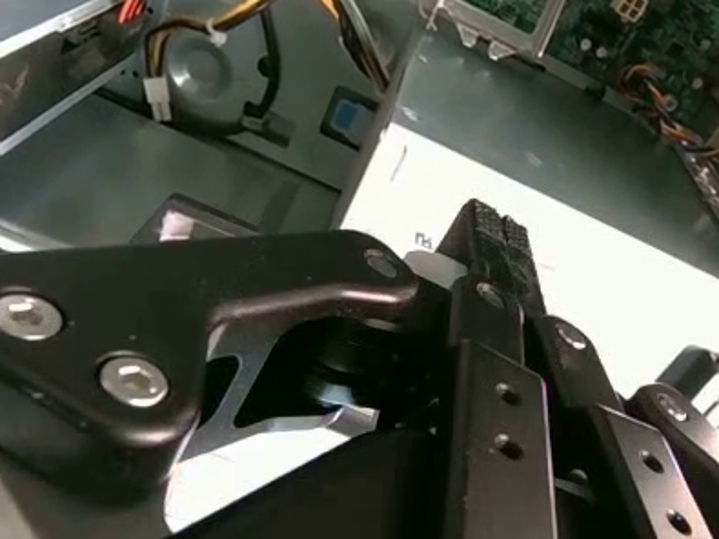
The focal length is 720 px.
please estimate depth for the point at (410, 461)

8.6 centimetres

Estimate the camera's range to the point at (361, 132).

35.6 centimetres

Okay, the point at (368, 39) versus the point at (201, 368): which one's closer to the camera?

the point at (201, 368)

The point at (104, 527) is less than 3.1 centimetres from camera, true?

no

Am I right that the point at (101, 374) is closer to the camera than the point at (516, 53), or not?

yes

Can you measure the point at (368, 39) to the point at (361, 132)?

5.1 centimetres

